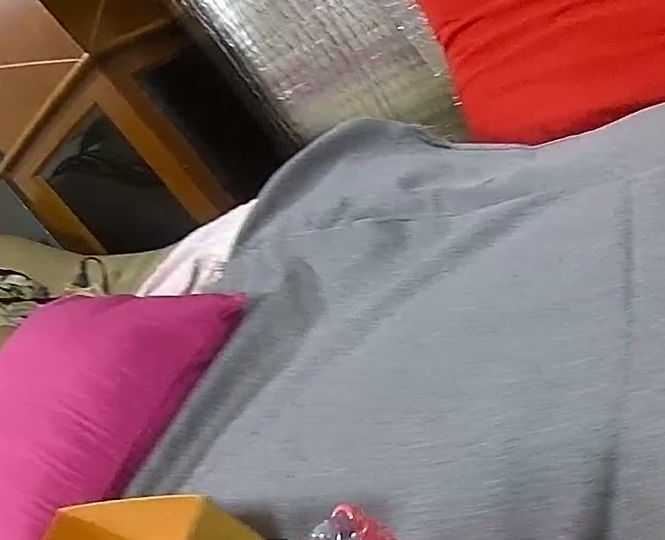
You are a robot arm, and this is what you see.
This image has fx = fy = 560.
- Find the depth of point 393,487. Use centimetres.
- 29.3 centimetres
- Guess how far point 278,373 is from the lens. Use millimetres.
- 484 millimetres
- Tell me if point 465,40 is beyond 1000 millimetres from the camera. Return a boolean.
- false
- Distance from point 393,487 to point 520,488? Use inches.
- 3.2 inches
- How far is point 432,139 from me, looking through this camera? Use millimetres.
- 669 millimetres
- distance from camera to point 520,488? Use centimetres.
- 23.9 centimetres
